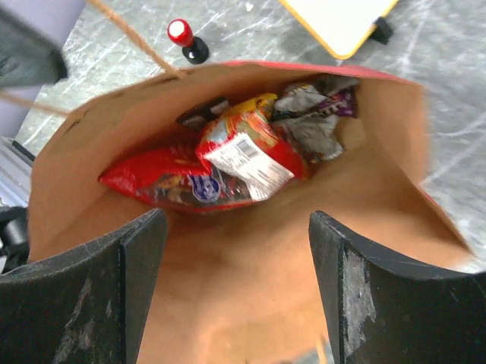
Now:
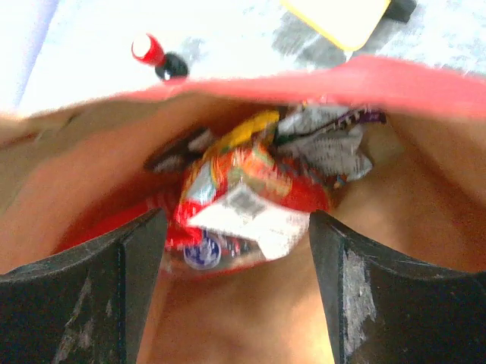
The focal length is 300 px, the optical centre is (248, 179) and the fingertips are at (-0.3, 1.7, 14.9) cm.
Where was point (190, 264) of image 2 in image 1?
[196, 197]
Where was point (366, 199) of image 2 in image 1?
[334, 174]
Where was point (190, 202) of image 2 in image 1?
[208, 142]
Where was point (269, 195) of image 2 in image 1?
[262, 143]
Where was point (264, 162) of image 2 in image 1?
[261, 121]
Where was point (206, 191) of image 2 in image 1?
[220, 136]
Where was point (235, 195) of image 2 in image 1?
[239, 140]
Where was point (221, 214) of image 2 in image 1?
[228, 153]
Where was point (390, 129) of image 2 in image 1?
[360, 123]
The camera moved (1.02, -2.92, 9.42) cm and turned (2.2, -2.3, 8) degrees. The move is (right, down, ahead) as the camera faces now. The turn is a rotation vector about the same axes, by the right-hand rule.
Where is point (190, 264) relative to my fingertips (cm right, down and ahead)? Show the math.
In image 1: (196, 197)
Lens distortion: small
With the camera's turn undone = (196, 197) rotated by (-2.2, 2.3, -8) degrees = (212, 215)
Shift in y = 215 - 264 = -49 px
Pixels from centre = 215 - 179 = 36 px
Depth = (focal length * move down - pixels from centre * move ahead) / shift = (300 * (-2.92) - 36 * 9.42) / (-49) = (-876 - 339.12) / (-49) = -1215.12 / (-49) = 24.8 cm
Right of the camera = (x - centre x) * depth / focal length = (190 - 248) * 24.8 / 300 = -4.8 cm
Down from the camera = (y - centre y) * depth / focal length = (264 - 179) * 24.8 / 300 = 7.0 cm
Offset = (right, down, depth) - fingertips = (-4.8, 7.0, 24.8) - (-0.3, 1.7, 14.9) = (-4.5, 5.3, 9.9) cm
Would the fingertips close on that exact spot? no
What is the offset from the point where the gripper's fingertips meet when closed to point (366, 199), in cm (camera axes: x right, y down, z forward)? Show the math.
In image 1: (334, 174)
Lens distortion: small
With the camera's turn undone = (334, 174) rotated by (-2.2, 2.3, -8) degrees = (346, 173)
Shift in y = 173 - 199 = -26 px
Pixels from centre = 173 - 179 = -6 px
Depth = (focal length * move down - pixels from centre * move ahead) / shift = (300 * (-2.92) - (-6) * 9.42) / (-26) = (-876 - (-56.52)) / (-26) = -819.48 / (-26) = 31.5 cm
Right of the camera = (x - centre x) * depth / focal length = (366 - 248) * 31.5 / 300 = 12.4 cm
Down from the camera = (y - centre y) * depth / focal length = (199 - 179) * 31.5 / 300 = 2.1 cm
Offset = (right, down, depth) - fingertips = (12.4, 2.1, 31.5) - (-0.3, 1.7, 14.9) = (12.7, 0.4, 16.6) cm
Would the fingertips close on that exact spot? no
